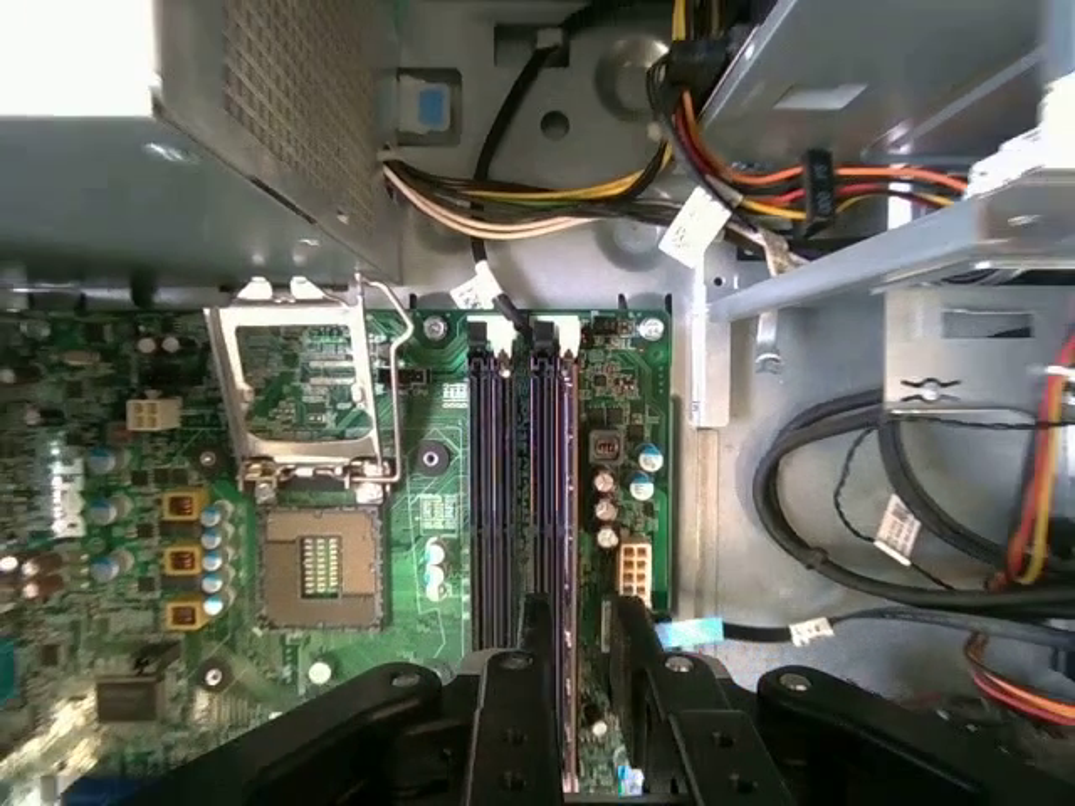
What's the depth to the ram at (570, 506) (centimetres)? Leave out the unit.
21.0
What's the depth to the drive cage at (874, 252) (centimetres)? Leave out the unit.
11.7
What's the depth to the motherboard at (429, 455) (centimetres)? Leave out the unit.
22.3
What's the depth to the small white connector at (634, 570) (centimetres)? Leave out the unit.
21.6
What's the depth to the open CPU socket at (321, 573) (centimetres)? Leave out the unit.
22.4
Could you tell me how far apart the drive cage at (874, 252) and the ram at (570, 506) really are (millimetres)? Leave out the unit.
120
